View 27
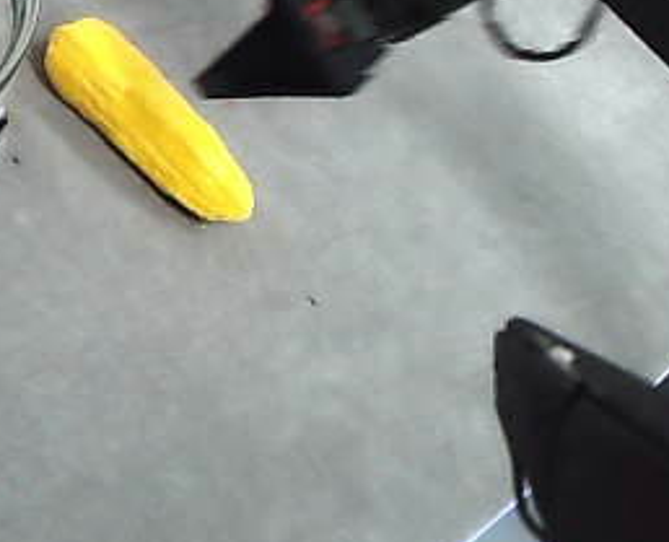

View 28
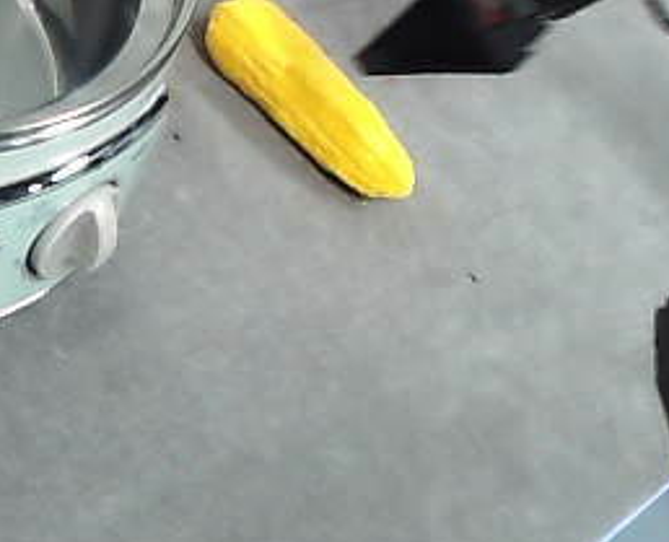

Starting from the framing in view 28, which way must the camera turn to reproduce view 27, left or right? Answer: right
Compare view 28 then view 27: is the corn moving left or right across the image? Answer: left
